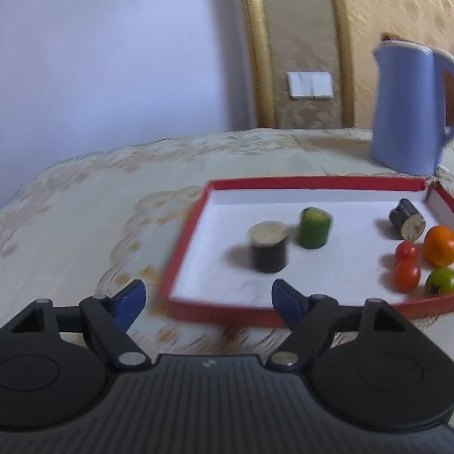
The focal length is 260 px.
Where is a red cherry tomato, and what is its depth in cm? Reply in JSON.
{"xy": [407, 275], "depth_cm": 16.9}
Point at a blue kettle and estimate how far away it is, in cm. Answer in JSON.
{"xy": [411, 134], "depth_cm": 32.0}
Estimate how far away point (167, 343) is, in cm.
17.8
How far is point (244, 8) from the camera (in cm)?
61.8
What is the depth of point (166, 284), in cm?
18.8
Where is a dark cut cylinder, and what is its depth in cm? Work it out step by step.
Location: (269, 235)
Edges: (267, 221), (267, 272)
Size in pixels = 272 - 221 = 51 px
Actual size ~ 4.5 cm
Distance = focal length * actual size / size in pixels = 260 * 4.5 / 51 = 22.9 cm
